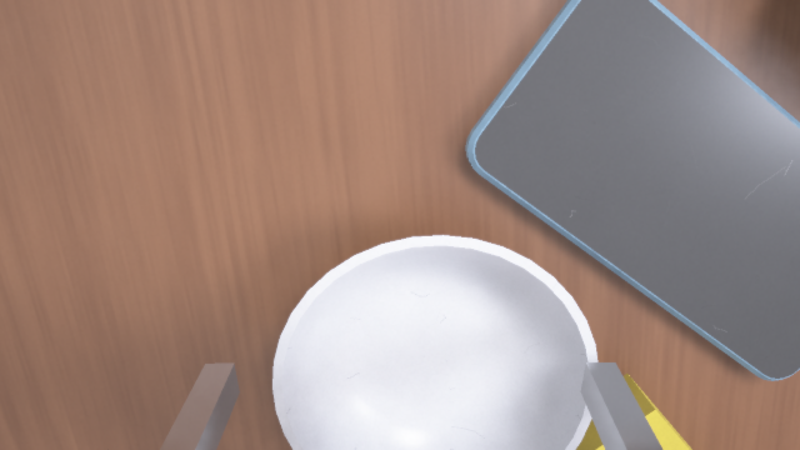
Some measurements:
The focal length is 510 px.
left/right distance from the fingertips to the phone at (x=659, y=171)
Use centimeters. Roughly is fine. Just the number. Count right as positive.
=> 8
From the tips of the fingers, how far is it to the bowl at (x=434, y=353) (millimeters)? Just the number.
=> 26
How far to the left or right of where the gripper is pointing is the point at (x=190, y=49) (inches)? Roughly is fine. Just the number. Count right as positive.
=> -3
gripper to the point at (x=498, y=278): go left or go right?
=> right
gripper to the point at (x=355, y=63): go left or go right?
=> left
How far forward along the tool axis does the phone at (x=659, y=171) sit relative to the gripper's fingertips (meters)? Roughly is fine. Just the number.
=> 0.03
